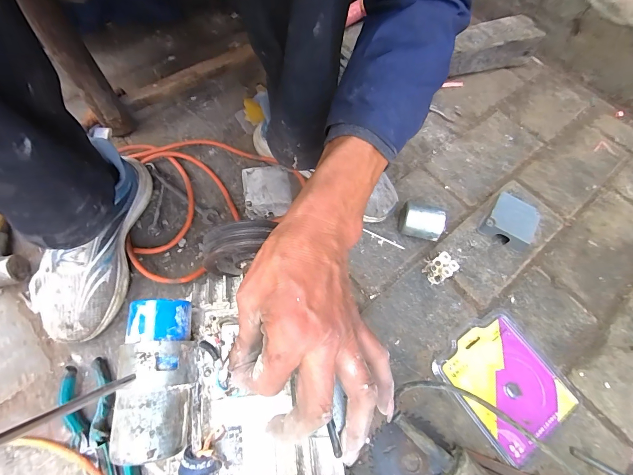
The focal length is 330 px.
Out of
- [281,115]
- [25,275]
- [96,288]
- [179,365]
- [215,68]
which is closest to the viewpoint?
[179,365]

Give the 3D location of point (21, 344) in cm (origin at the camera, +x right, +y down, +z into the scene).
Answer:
(-40.3, 14.6, 44.5)

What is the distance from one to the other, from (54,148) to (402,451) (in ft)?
1.638

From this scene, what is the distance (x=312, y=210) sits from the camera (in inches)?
9.28

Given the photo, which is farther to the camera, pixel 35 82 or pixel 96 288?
pixel 96 288

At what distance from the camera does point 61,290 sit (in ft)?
1.367

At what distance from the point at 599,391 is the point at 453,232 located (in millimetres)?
291

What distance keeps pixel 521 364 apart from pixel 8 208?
0.607 metres

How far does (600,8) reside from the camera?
0.651 meters

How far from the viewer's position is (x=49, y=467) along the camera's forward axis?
392 millimetres

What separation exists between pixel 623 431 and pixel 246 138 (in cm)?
71.6

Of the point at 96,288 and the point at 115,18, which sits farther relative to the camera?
the point at 115,18

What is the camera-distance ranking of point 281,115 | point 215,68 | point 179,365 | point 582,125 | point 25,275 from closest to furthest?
1. point 179,365
2. point 281,115
3. point 25,275
4. point 215,68
5. point 582,125

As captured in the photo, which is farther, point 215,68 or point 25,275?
point 215,68

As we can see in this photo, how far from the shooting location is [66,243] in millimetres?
317

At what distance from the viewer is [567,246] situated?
21.54 inches

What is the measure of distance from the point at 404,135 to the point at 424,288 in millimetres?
299

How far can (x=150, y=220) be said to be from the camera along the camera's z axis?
1.700ft

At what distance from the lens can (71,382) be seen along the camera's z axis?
41.6 centimetres

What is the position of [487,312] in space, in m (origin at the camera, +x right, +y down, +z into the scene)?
(0.257, 0.112, 0.491)

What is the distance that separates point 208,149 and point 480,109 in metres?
0.558

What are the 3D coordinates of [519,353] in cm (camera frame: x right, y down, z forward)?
(28.8, 16.4, 46.2)

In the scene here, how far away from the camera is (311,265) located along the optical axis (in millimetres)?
220
